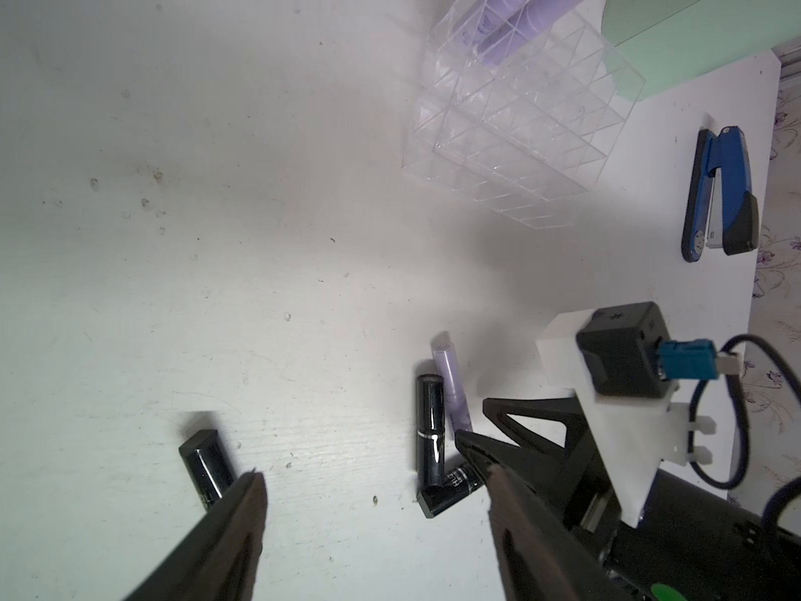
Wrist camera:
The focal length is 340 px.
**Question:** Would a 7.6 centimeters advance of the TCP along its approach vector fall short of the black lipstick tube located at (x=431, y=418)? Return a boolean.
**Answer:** true

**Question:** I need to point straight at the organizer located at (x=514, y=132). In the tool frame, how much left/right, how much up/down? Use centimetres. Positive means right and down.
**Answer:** [11.3, -7.5]

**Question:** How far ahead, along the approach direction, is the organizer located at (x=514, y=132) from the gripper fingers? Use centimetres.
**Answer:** 24.9

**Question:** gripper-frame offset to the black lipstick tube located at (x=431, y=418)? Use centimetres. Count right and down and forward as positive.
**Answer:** [3.7, 9.6, 11.8]

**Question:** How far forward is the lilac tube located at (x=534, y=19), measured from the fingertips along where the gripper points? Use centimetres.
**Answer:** 18.9

